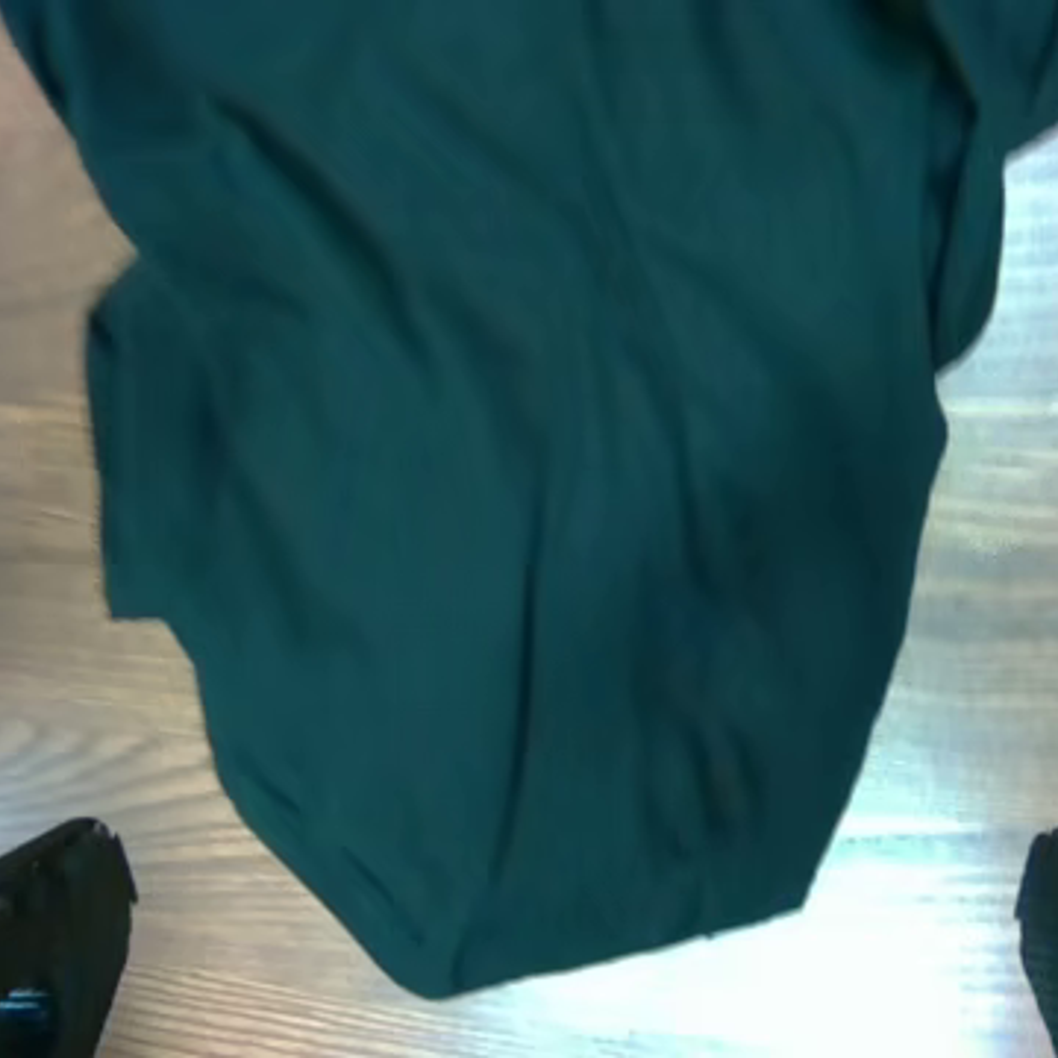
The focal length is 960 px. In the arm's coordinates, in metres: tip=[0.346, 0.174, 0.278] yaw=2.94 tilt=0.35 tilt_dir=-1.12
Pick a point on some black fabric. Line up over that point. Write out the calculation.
Black fabric: pixel (545, 304)
Going straight down, the gripper lands at: (738, 508)
Error right in the image ~ -0.078 m
Error up in the image ~ 0.079 m
Image right, in the arm's axes = (cos(yaw), sin(yaw)) = (cos(2.94), sin(2.94)) = (-0.980, 0.200)
Image up, in the arm's axes = (-sin(yaw), cos(yaw)) = (-0.200, -0.980)
Move = error right * image right + error up * image up = -0.078 * (-0.980, 0.200) + 0.079 * (-0.200, -0.980) = (0.061, -0.093) m
Goal = tip + move = (0.346, 0.174) + (0.061, -0.093) = (0.407, 0.081) m
Length of the move = sqrt(0.061**2 + (-0.093)**2) = 0.111 m
Lined up before moving (within 0.02 m)? 0.111 >= 0.02, so no
